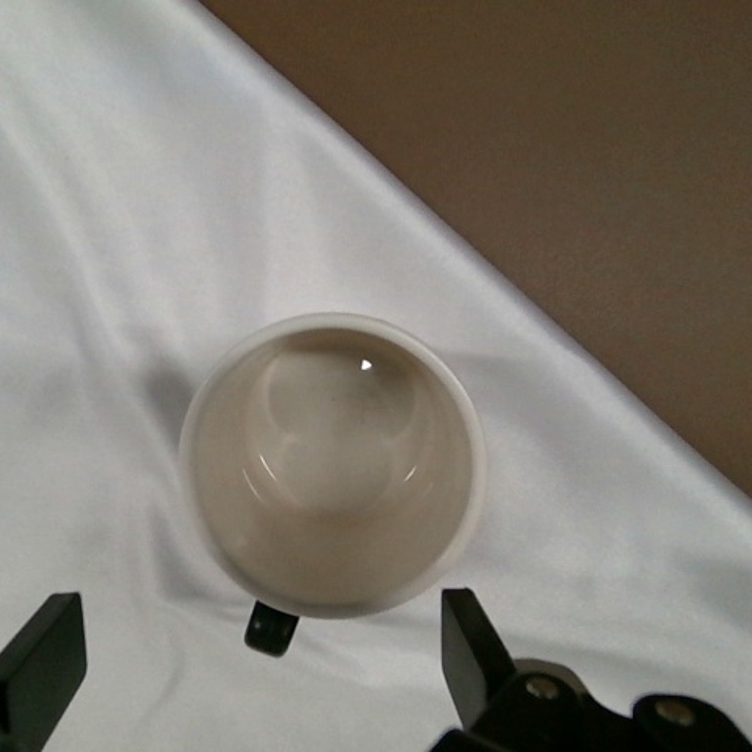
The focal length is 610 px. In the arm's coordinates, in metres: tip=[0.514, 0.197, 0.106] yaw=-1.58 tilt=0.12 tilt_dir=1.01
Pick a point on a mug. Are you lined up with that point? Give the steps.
Mug: pixel (332, 464)
Spot straight below the gripper: (295, 520)
Offset right in the picture ≈ 0.014 m
Offset up in the picture ≈ 0.021 m
Picture right, in the arm's axes = (cos(yaw), sin(yaw)) = (cos(-1.58), sin(-1.58)) = (-0.009, -1.000)
Picture up, in the arm's axes = (-sin(yaw), cos(yaw)) = (1.000, -0.009)
Move = offset right × picture right + offset up × picture up = 0.014 × (-0.009, -1.000) + 0.021 × (1.000, -0.009) = (0.021, -0.014) m
New position = tip + move = (0.514, 0.197) + (0.021, -0.014) = (0.535, 0.183) m
Length of the move = √(0.021² + (-0.014)²) = 0.025 m
Lined up (within 0.02 m)? 0.025 ≥ 0.02, so no
